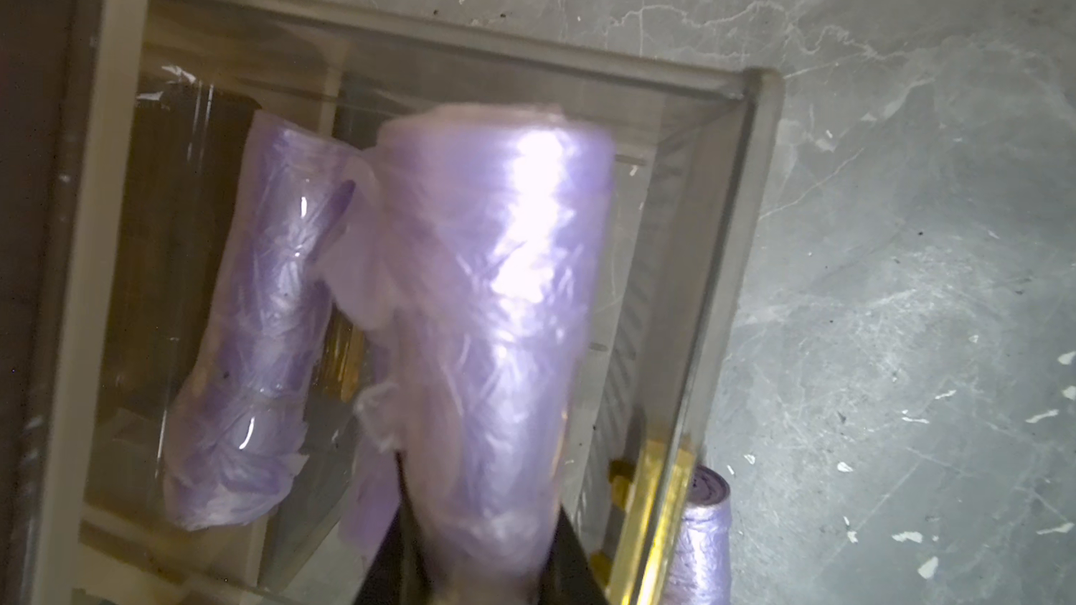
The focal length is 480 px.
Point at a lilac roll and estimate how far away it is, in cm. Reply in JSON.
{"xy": [235, 420], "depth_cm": 12.7}
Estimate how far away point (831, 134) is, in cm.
20.3
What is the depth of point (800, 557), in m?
0.21
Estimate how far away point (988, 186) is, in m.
0.19
